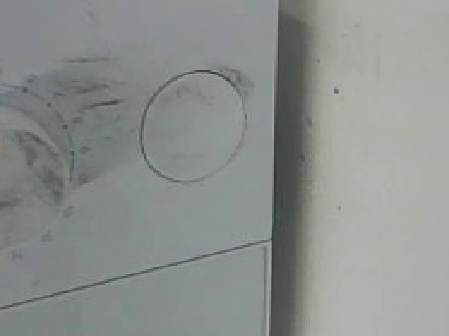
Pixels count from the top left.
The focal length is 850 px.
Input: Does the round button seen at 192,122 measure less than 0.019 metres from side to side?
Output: no
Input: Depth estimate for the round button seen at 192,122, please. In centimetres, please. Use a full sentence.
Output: The estimated depth of the round button seen at 192,122 from the camera is 25.7 centimetres.
